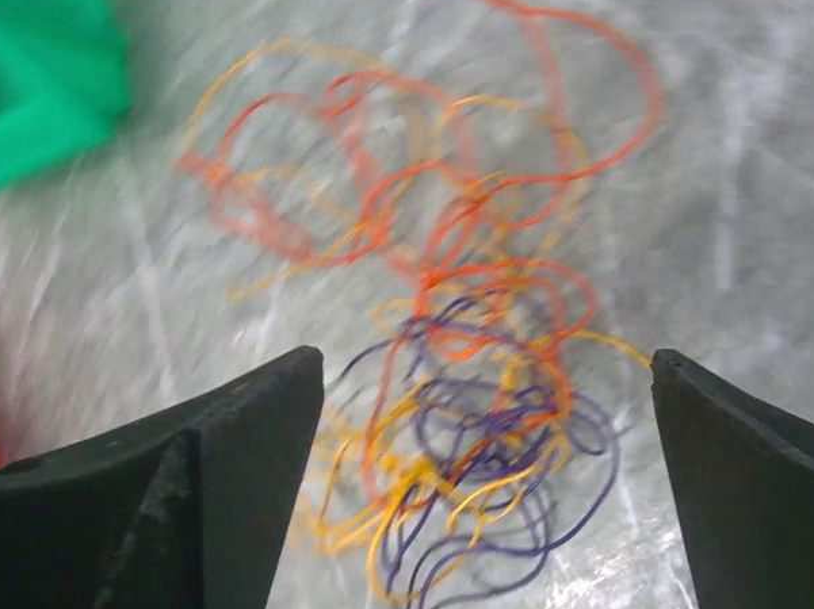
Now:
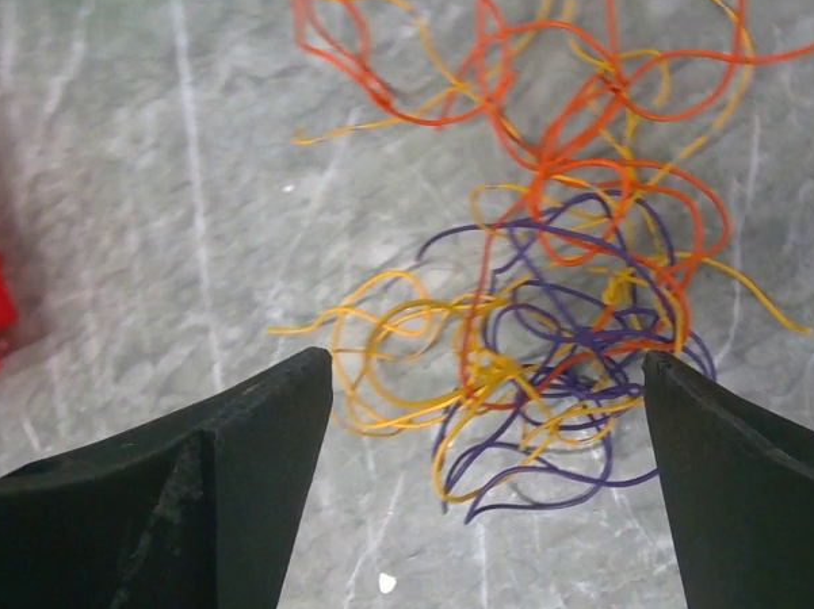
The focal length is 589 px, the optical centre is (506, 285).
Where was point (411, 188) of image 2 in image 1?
[338, 318]
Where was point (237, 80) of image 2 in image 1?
[186, 254]
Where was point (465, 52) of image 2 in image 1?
[363, 199]
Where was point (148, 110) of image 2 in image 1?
[115, 292]
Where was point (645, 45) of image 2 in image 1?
[500, 168]
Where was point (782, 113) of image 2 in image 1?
[619, 200]
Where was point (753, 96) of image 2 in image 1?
[597, 191]
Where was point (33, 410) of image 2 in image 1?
hidden
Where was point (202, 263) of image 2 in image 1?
hidden
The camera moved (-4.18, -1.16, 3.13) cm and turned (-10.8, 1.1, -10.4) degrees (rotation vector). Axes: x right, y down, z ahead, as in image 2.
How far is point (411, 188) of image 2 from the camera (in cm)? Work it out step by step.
Match in image 1: (338, 318)
Lens distortion: small
With the camera's turn undone = (338, 318) rotated by (10.8, -1.1, 10.4) degrees = (331, 174)
Shift in x = 331 - 411 = -80 px
Pixels from centre = 331 - 506 = -175 px
Depth = (focal length * move right - pixels from centre * move ahead) / shift = (589 * (-4.18) - (-175) * 3.13) / (-80) = (-2462.02 - (-547.75)) / (-80) = -1914.27 / (-80) = 23.9 cm
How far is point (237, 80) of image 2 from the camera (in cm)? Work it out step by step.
Match in image 1: (186, 254)
Lens distortion: small
With the camera's turn undone = (186, 254) rotated by (10.8, -1.1, 10.4) degrees = (180, 78)
Shift in x = 180 - 237 = -57 px
Pixels from centre = 180 - 506 = -326 px
Depth = (focal length * move right - pixels from centre * move ahead) / shift = (589 * (-4.18) - (-326) * 3.13) / (-57) = (-2462.02 - (-1020.38)) / (-57) = -1441.64 / (-57) = 25.3 cm
